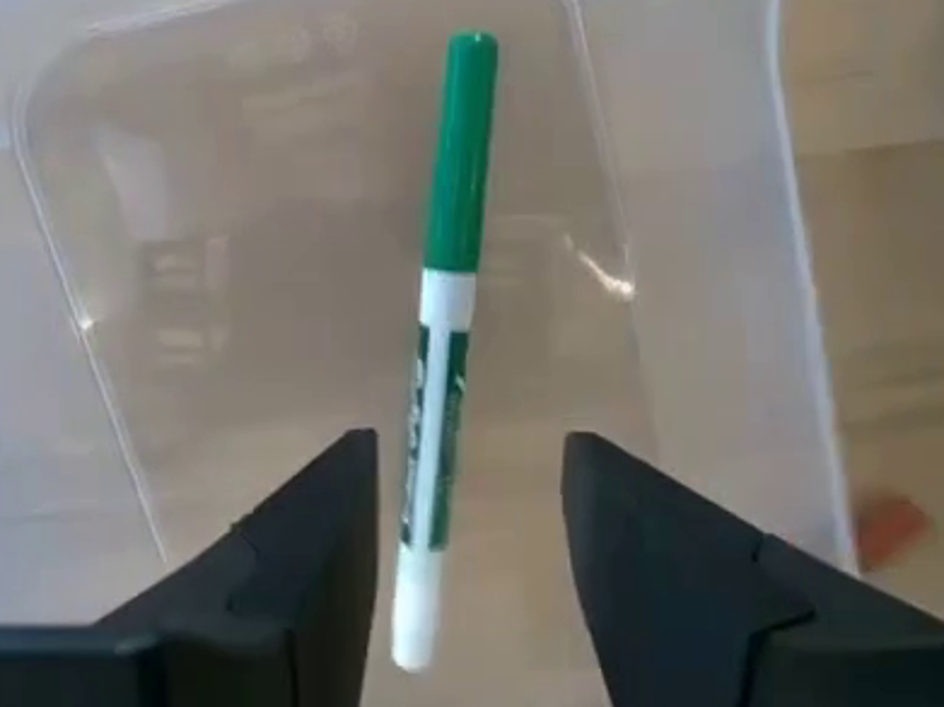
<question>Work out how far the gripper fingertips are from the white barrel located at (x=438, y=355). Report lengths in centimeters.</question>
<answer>5.8cm.</answer>
